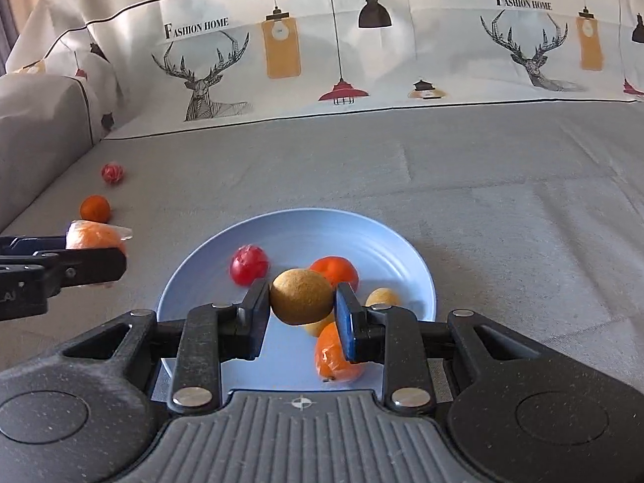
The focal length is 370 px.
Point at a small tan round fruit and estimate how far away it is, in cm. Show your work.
Location: (301, 295)
Edges: (301, 269), (301, 324)
Size in the image = 324 - 269 = 55 px
Real size ≈ 2.0 cm
Depth = focal length * real size / size in the image = 370 * 2.0 / 55 = 13.5 cm
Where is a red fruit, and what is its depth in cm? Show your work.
Location: (249, 264)
Edges: (230, 274), (265, 254)
Size in the image = sqrt((265 - 230)^2 + (274 - 254)^2) = 40 px
Real size ≈ 3.3 cm
Depth = focal length * real size / size in the image = 370 * 3.3 / 40 = 30.5 cm
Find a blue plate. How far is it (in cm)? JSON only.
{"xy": [294, 238], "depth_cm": 32.3}
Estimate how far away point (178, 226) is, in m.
0.38
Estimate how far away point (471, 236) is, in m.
0.30
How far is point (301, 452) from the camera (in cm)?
4.4
